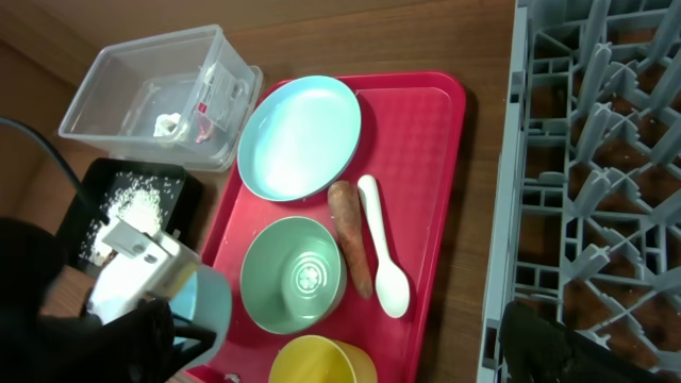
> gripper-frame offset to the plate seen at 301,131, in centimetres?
left 5.1 centimetres, down 5.1 centimetres, forward 39.3 centimetres
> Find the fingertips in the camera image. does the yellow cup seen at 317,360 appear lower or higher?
lower
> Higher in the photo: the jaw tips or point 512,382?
the jaw tips
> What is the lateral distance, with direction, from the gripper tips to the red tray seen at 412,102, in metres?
right 0.089 metres
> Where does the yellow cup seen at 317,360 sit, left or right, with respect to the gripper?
left
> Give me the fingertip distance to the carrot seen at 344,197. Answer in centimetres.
28.0 centimetres
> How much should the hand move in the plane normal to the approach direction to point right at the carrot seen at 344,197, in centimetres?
right 0.6 centimetres, down 9.0 centimetres
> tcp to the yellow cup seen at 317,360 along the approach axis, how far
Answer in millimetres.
146 millimetres
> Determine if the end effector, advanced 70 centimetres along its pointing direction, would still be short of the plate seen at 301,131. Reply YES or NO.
NO
